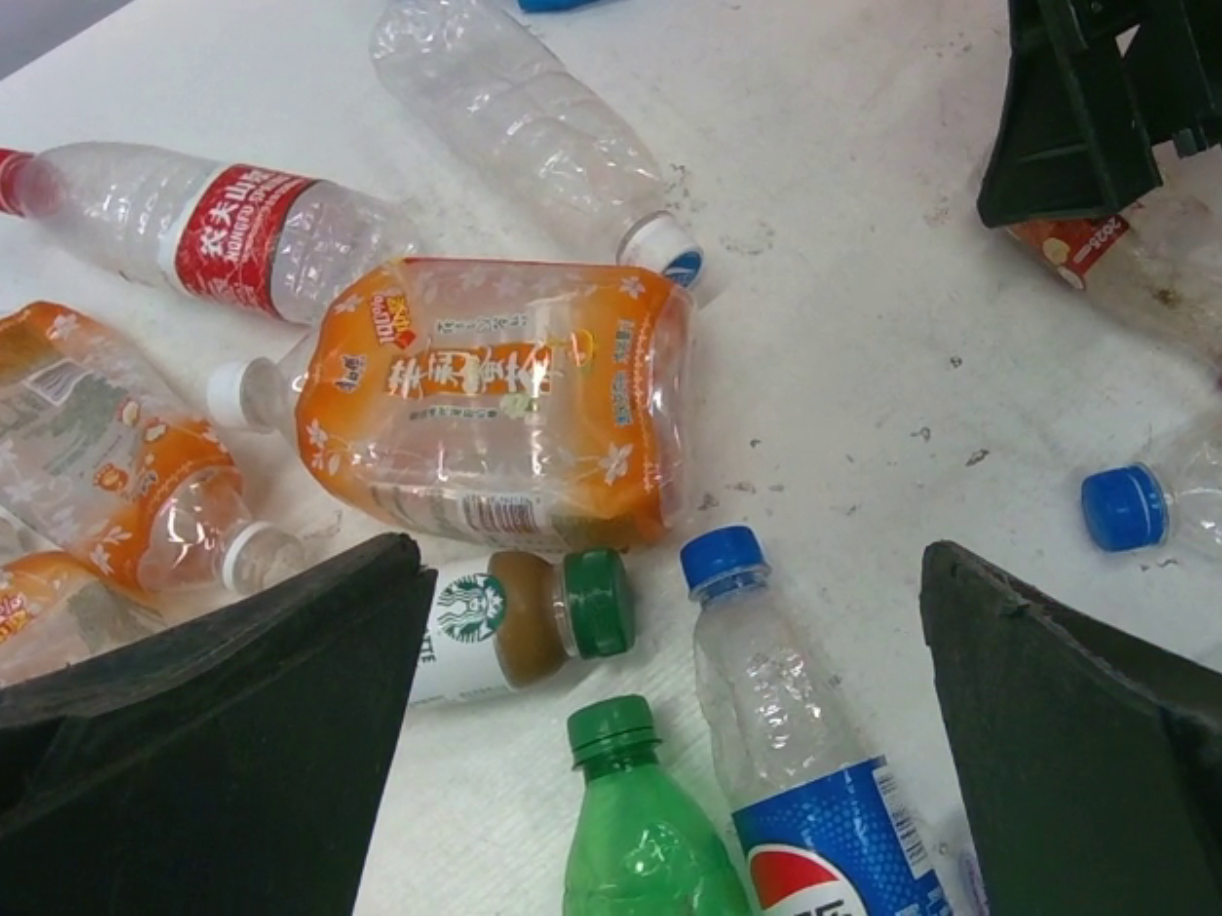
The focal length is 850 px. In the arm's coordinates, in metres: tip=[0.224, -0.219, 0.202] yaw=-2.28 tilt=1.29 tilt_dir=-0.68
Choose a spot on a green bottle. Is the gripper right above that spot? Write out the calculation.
Green bottle: at (648, 868)
Spot straight below the gripper: (726, 682)
Gap right in the image: about -0.024 m
Gap up in the image: about -0.058 m
Image right, in the arm's axes = (cos(yaw), sin(yaw)) = (cos(-2.28), sin(-2.28)) = (-0.651, -0.759)
Image up, in the arm's axes = (-sin(yaw), cos(yaw)) = (0.759, -0.651)
Move = gap right * image right + gap up * image up = -0.024 * (-0.651, -0.759) + (-0.058) * (0.759, -0.651) = (-0.028, 0.056) m
Goal = tip + move = (0.224, -0.219) + (-0.028, 0.056) = (0.196, -0.163) m
Length of the move = sqrt((-0.028)^2 + 0.056^2) = 0.063 m
Lined up (within 0.02 m)? 0.063 >= 0.02, so no
